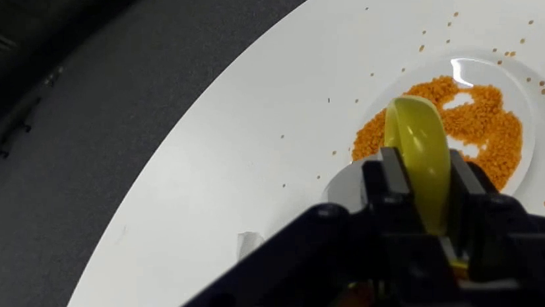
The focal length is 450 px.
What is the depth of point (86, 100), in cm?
337.1
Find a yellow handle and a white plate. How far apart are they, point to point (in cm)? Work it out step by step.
Yellow handle: at (414, 133), depth ≈ 15.6 cm
White plate: at (473, 70), depth ≈ 44.7 cm
Gap in the image plane ≈ 12.6 cm
Depth gap = 44.7 - 15.6 = 29.1 cm
Straight-line distance = √(gap in the image plane² + depth gap²) = √(12.6² + 29.1²) = 31.7 cm
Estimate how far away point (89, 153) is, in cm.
290.5
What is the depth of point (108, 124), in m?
2.934
